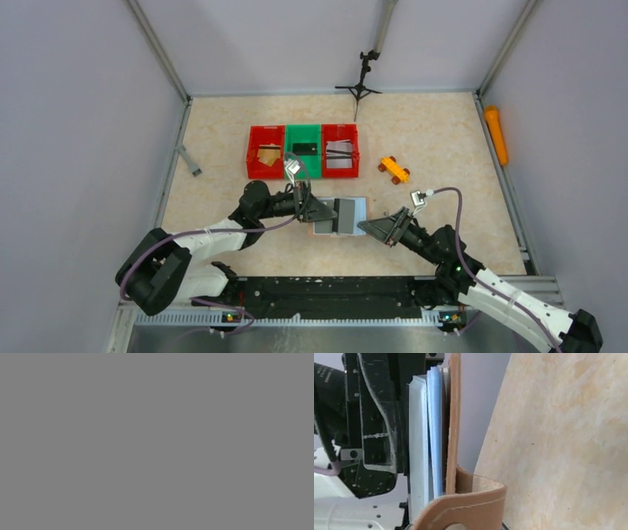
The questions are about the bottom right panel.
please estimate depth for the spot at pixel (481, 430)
Approximately 32.3 in
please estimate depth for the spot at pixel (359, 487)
Approximately 15.6 in
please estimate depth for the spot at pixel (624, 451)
Approximately 13.0 in
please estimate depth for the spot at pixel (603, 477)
Approximately 13.6 in
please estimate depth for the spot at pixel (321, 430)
Approximately 13.0 in
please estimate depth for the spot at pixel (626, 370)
Approximately 14.5 in
